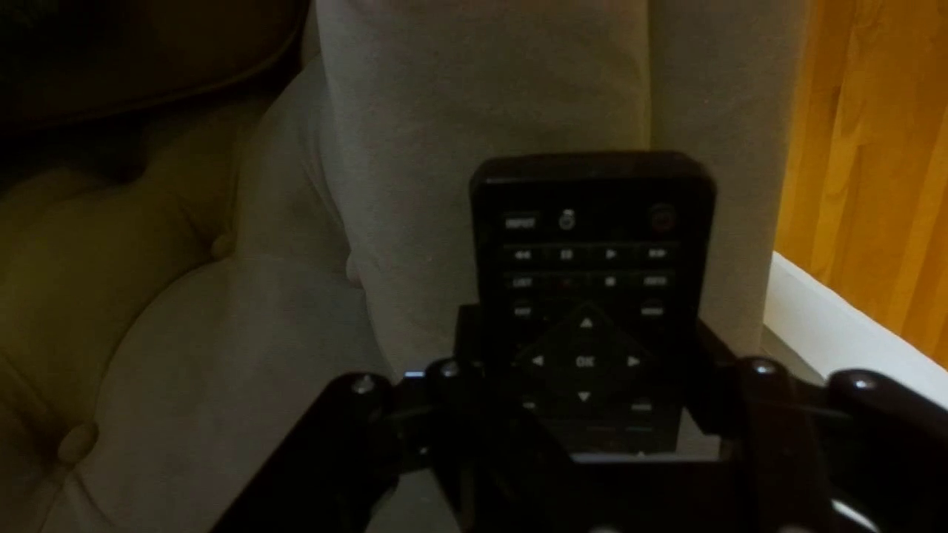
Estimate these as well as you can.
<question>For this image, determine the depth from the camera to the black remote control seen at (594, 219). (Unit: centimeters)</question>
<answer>That's 12.4 centimeters.</answer>
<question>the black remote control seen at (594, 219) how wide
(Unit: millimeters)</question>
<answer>Just about 54 millimeters.</answer>
